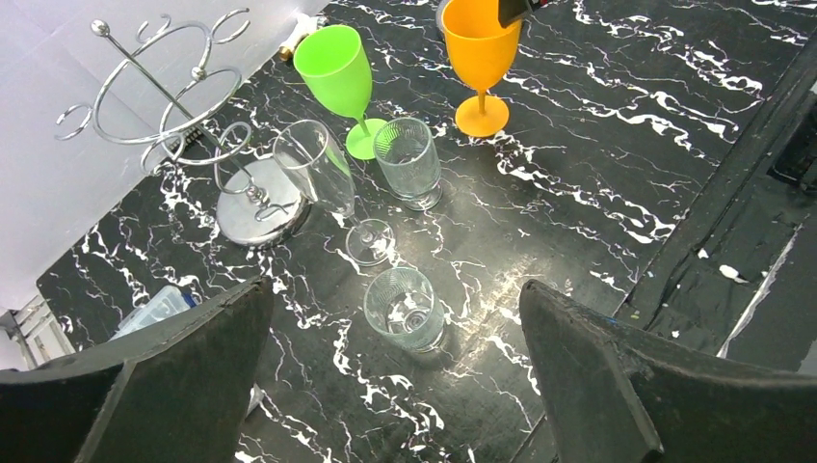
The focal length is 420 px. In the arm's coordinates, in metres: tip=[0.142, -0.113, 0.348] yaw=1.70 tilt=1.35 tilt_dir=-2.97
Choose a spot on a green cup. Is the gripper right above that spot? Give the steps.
Green cup: at (330, 58)
Going straight down, the gripper lands at: (463, 390)
Offset right in the picture ≈ -0.125 m
Offset up in the picture ≈ 0.371 m
Picture right, in the arm's axes = (cos(yaw), sin(yaw)) = (cos(1.70), sin(1.70)) = (-0.129, 0.992)
Picture up, in the arm's axes = (-sin(yaw), cos(yaw)) = (-0.992, -0.129)
Move = offset right × picture right + offset up × picture up = -0.125 × (-0.129, 0.992) + 0.371 × (-0.992, -0.129) = (-0.352, -0.172) m
Target = tip + move = (0.142, -0.113) + (-0.352, -0.172) = (-0.210, -0.285) m
Length of the move = √((-0.352)² + (-0.172)²) = 0.392 m
Lined up (within 0.02 m)? 0.392 ≥ 0.02, so no
